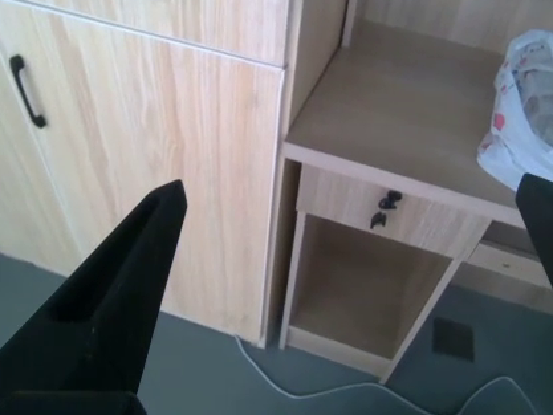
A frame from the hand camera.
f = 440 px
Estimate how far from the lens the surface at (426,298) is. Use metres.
0.760 metres or so.
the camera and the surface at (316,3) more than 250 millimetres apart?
yep
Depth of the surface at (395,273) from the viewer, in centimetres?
It's 108.1 centimetres away.
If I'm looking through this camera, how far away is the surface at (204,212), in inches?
Its depth is about 29.0 inches.
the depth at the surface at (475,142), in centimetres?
Maybe 61.5 centimetres.
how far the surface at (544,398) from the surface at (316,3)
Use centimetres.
My estimate is 102.0 centimetres.
